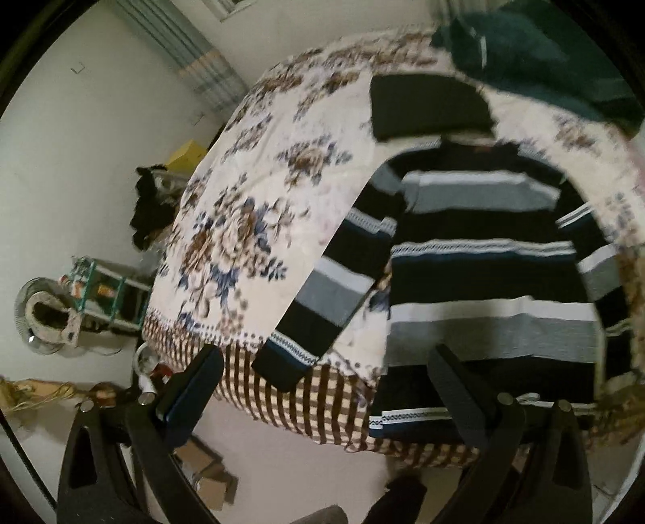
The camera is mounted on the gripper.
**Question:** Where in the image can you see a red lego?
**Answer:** Not in frame

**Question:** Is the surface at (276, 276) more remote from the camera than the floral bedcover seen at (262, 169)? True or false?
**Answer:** False

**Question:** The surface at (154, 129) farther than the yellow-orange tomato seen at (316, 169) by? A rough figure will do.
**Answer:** Not visible

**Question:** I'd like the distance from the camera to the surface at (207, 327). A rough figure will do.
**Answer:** 0.57 metres

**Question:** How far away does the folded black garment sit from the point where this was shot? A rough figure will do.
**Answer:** 0.45 metres

